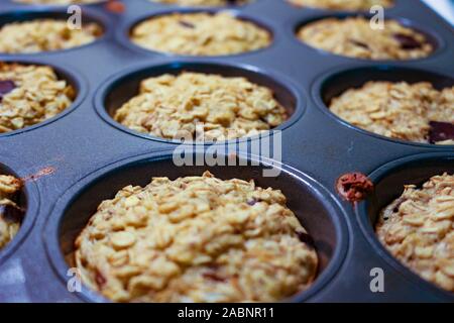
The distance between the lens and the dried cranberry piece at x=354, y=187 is 0.20 m.
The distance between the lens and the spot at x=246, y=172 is 0.22 m.
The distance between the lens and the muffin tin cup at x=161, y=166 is 0.22 m.
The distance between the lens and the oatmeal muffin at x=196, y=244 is 0.18 m.
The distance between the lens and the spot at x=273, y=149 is 0.22 m.
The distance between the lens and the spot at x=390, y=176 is 0.21 m.
